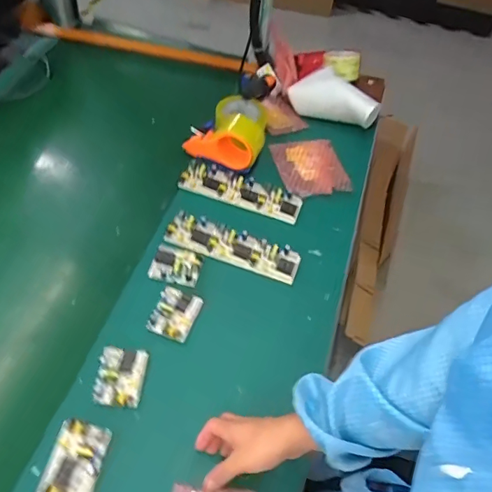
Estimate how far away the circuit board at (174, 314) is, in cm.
73.7
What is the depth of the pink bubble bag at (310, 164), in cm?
95.8
